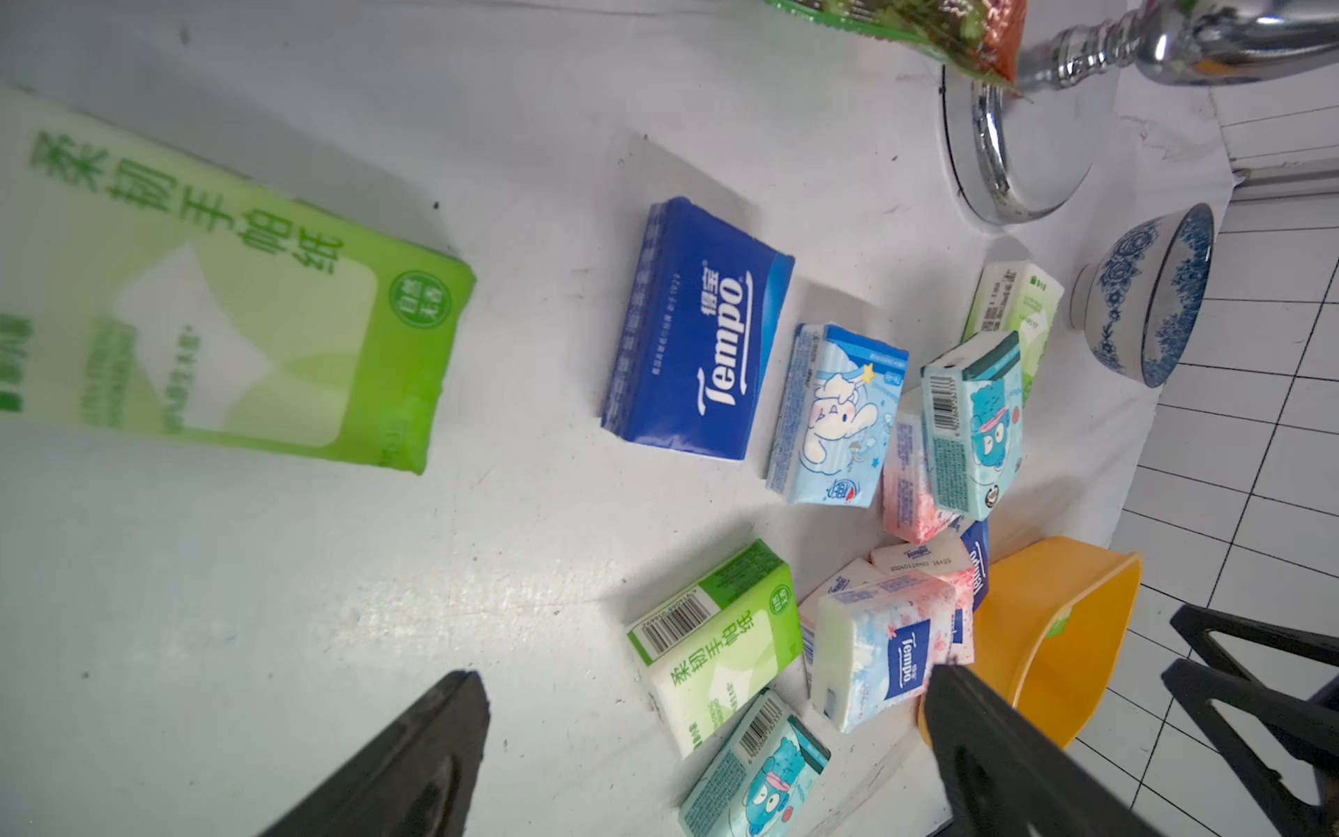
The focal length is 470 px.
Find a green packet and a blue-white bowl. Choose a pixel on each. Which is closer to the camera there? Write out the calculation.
Green packet: at (211, 315), depth: about 9.0 cm
Blue-white bowl: at (1137, 294), depth: about 30.7 cm
Depths: 9.0 < 30.7
Closer: green packet
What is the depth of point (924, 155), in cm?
23.4
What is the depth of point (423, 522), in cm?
14.6
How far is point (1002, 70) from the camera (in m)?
0.17
